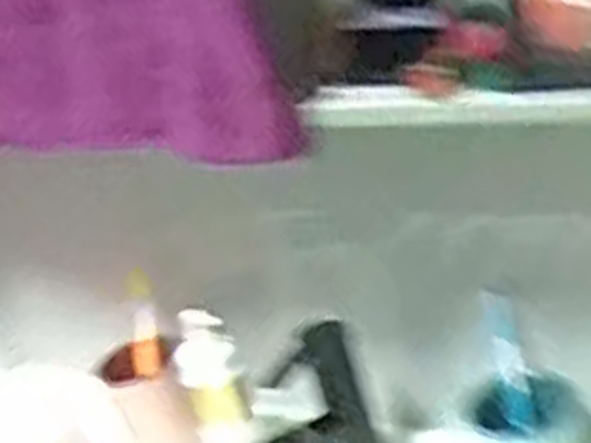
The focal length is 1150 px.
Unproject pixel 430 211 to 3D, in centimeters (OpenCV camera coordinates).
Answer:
(14.1, -1.1, 119.7)

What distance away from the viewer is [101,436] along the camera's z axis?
1122mm

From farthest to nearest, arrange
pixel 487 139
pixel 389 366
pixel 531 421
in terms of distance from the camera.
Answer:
pixel 487 139 > pixel 389 366 > pixel 531 421

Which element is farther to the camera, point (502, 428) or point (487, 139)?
point (487, 139)

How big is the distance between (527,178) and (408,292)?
17.1cm

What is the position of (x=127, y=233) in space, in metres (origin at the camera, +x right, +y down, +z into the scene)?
(-0.220, 0.016, 1.512)

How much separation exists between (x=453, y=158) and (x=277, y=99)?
1.242ft

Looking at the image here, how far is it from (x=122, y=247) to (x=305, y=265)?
1.079 ft

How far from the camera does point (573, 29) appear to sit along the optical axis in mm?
681

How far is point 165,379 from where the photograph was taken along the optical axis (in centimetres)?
104.6

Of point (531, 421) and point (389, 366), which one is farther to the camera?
point (389, 366)

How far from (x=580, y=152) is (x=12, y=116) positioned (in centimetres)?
57.1

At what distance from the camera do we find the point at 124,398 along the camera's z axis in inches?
41.96

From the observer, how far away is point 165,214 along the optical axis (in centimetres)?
149.9

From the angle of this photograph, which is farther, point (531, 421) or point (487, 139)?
point (487, 139)

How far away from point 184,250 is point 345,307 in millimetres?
376

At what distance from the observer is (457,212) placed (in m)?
1.191

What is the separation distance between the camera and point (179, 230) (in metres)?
1.522

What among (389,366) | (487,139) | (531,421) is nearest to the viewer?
(531,421)

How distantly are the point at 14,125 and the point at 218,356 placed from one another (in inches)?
14.10

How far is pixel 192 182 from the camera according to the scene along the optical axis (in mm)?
1484

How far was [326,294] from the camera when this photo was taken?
48.89 inches

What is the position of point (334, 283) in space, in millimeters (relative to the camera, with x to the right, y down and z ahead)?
(42, 66, 1241)
